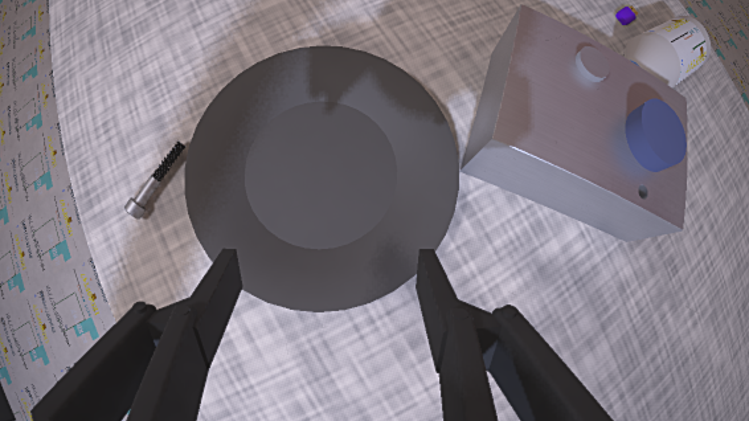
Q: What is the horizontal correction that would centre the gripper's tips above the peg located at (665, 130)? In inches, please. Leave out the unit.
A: 9
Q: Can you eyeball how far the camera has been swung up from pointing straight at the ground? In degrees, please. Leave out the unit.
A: 11
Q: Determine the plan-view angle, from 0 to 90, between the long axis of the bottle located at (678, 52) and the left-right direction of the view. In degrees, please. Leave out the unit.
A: 29
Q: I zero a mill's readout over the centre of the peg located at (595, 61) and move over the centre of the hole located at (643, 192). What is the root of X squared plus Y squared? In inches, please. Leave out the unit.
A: 4
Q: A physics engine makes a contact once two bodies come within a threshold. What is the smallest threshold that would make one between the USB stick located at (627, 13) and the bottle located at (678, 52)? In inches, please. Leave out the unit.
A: 1
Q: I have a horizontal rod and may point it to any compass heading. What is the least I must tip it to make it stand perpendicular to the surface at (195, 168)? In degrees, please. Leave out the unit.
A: 73
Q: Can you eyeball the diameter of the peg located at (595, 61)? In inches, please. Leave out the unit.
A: 1
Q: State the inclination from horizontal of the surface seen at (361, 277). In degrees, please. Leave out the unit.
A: 18
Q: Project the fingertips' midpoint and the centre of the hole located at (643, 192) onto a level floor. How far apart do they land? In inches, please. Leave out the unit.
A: 8
